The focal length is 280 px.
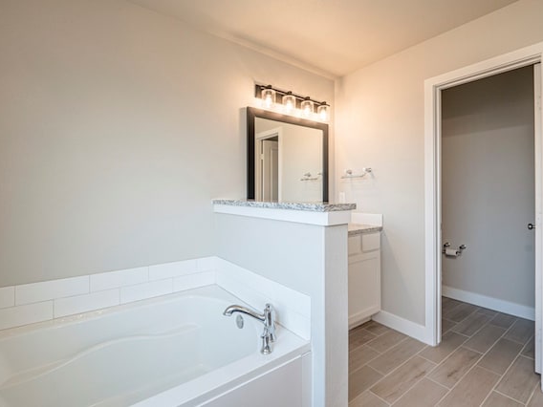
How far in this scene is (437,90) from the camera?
2244mm

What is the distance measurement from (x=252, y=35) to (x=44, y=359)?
249 centimetres

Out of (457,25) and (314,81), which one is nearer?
(457,25)

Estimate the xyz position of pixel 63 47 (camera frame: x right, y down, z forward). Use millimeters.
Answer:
(-1189, -894, 1608)

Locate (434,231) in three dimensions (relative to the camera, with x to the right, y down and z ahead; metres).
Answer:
(1.30, 0.22, 2.25)

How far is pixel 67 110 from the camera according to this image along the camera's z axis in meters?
1.62

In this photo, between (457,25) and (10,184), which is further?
(457,25)

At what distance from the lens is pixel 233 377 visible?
1112mm

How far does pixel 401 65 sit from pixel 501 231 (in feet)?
6.54

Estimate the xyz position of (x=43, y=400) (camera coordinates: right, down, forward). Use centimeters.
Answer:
(-111, 96, 137)

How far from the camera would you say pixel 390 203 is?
101 inches

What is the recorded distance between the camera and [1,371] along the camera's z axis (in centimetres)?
134

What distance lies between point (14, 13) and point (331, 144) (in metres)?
2.53

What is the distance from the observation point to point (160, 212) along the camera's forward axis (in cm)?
195

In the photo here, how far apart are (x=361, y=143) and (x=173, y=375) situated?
2.47m

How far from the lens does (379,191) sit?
105 inches

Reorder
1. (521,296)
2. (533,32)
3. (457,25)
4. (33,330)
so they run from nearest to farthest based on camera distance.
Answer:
(33,330)
(533,32)
(457,25)
(521,296)

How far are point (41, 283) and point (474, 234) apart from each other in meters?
3.85

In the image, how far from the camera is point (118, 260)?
180cm

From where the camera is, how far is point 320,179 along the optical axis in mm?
2893

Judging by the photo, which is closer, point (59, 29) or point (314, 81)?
point (59, 29)

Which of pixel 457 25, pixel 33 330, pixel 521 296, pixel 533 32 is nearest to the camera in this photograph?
pixel 33 330

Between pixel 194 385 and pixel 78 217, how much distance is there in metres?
1.20
